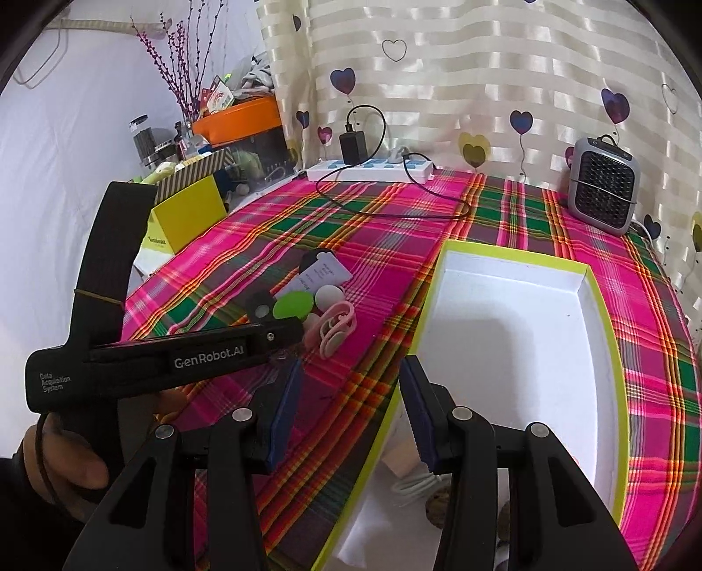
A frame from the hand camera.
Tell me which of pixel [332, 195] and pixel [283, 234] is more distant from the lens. Pixel [332, 195].
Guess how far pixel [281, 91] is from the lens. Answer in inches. 17.1in.
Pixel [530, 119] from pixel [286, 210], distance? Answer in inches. 18.2in.
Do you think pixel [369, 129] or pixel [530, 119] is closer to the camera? Pixel [530, 119].
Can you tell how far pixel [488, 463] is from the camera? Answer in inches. 2.1in.
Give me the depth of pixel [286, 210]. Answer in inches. 17.2in.
